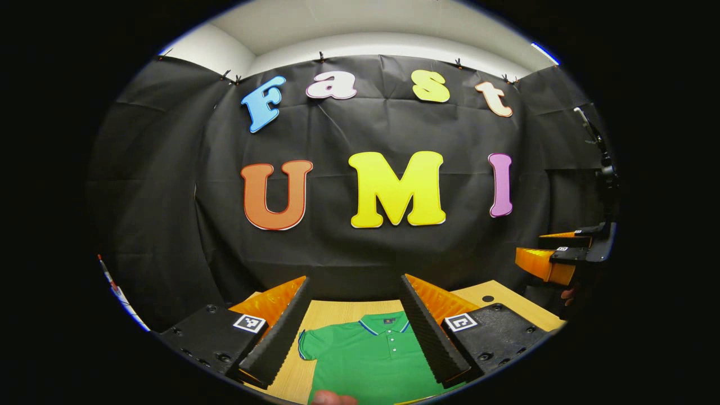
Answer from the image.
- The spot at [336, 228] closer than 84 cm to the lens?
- yes
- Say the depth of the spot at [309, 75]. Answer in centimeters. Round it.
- approx. 63 cm
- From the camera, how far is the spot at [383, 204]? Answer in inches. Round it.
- approx. 24 in
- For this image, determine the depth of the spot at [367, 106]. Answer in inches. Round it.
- approx. 24 in
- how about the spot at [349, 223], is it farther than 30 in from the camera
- no
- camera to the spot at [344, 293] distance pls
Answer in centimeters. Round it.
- approx. 61 cm
